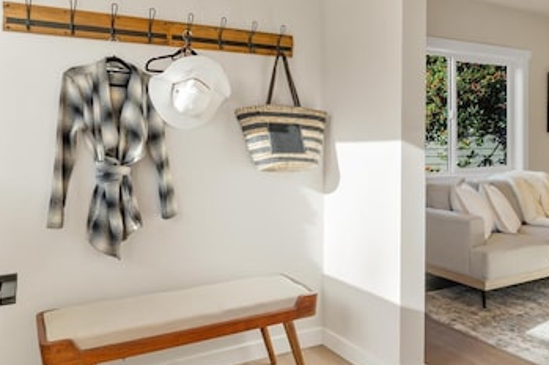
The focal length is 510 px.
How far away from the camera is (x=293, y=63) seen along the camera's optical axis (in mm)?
3024

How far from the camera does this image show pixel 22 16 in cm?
228

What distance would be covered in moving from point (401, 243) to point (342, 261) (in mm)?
538

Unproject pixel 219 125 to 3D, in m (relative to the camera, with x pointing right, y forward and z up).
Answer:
(-0.30, 2.83, 0.32)

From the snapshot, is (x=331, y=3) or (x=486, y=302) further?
(x=486, y=302)

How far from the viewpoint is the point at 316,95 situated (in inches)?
123

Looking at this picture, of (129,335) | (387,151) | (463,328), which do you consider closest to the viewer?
(129,335)

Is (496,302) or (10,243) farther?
(496,302)

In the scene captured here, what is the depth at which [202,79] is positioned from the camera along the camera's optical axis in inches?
94.3

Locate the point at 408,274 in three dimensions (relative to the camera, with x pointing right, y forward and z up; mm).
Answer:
(685, 2642, -466)

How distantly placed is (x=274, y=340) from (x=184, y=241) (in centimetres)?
84

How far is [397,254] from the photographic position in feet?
8.62

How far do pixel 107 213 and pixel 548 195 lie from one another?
4085 millimetres

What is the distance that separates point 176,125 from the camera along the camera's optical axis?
8.17ft

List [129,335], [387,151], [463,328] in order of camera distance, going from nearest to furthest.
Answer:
[129,335]
[387,151]
[463,328]

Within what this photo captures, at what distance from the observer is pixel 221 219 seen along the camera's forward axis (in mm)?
2874

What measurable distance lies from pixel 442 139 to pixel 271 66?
275 centimetres

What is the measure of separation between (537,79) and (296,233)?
3815 millimetres

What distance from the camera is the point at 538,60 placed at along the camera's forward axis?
5.42 m

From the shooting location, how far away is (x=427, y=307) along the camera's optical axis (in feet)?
12.9

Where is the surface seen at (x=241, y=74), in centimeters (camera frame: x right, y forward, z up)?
(-19, 287, 61)

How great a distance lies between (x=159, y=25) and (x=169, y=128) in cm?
53
